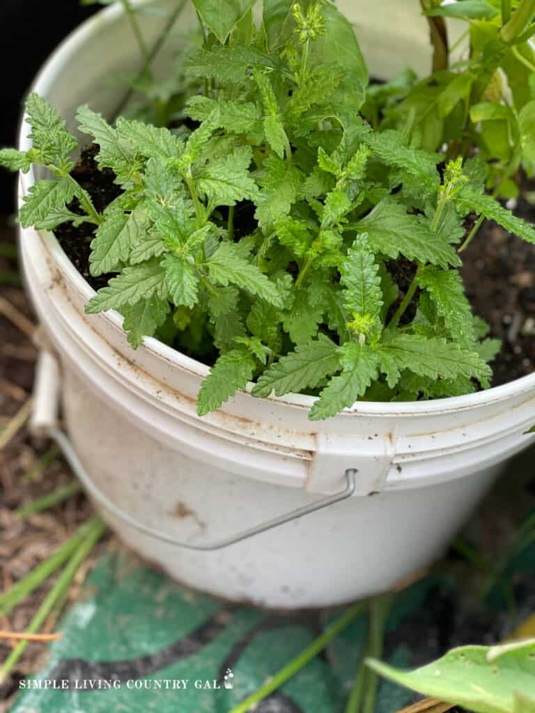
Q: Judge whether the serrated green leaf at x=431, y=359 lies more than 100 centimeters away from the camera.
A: No.
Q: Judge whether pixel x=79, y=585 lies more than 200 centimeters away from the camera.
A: No.
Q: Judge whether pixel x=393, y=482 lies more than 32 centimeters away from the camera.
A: Yes.
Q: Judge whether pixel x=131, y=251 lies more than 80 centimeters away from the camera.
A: No.
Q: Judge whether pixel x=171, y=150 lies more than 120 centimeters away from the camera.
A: No.
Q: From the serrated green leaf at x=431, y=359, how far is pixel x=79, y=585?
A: ~0.351 meters.
